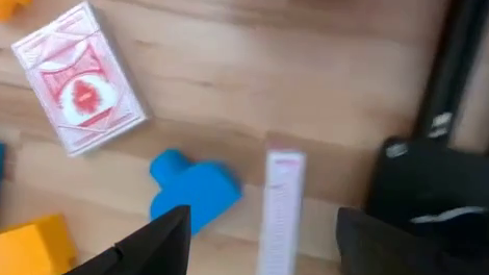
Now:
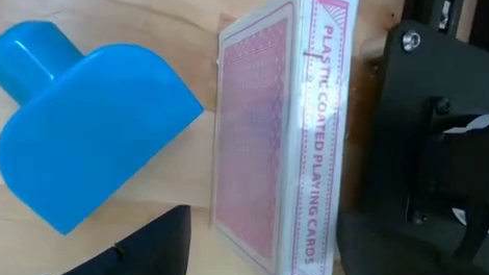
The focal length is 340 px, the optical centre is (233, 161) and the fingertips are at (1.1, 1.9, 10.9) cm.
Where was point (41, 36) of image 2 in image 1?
[172, 158]
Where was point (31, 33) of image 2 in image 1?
[168, 156]
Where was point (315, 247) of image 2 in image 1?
out of view
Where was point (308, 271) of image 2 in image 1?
out of view
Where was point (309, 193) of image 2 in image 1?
[272, 254]
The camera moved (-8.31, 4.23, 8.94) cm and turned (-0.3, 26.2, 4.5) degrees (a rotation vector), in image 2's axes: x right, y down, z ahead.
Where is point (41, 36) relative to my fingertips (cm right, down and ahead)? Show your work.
Match in image 1: (172, 158)
Lens distortion: small
Corrected for the turn = (172, 158) rotated by (0.3, -26.2, -4.5) degrees = (-17, 168)
Parallax in y = 168 - 36 = 132 px
Pixels from centre = 168 - 161 = 7 px
Depth = (focal length * move down - pixels from centre * move ahead) / parallax = (340 * 4.23 - 7 * 8.94) / 132 = (1438.2 - 62.58) / 132 = 1375.62 / 132 = 10.4 cm
Right of the camera = (x - centre x) * depth / focal length = (41 - 233) * 10.4 / 340 = -5.9 cm
Down from the camera = (y - centre y) * depth / focal length = (36 - 161) * 10.4 / 340 = -3.8 cm
Offset = (right, down, depth) - fingertips = (-5.9, -3.8, 10.4) - (1.1, 1.9, 10.9) = (-7.0, -5.7, -0.5) cm
Between the fingers? no
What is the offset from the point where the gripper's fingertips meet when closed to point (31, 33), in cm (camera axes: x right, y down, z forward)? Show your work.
Match in image 1: (168, 156)
Lens distortion: small
Corrected for the turn = (168, 156) rotated by (0.3, -26.2, -4.5) degrees = (-24, 166)
Parallax in y = 166 - 33 = 133 px
Pixels from centre = 166 - 161 = 5 px
Depth = (focal length * move down - pixels from centre * move ahead) / parallax = (340 * 4.23 - 5 * 8.94) / 133 = (1438.2 - 44.7) / 133 = 1393.5 / 133 = 10.5 cm
Right of the camera = (x - centre x) * depth / focal length = (31 - 233) * 10.5 / 340 = -6.2 cm
Down from the camera = (y - centre y) * depth / focal length = (33 - 161) * 10.5 / 340 = -4.0 cm
Offset = (right, down, depth) - fingertips = (-6.2, -4.0, 10.5) - (1.1, 1.9, 10.9) = (-7.3, -5.9, -0.4) cm
Between the fingers? no
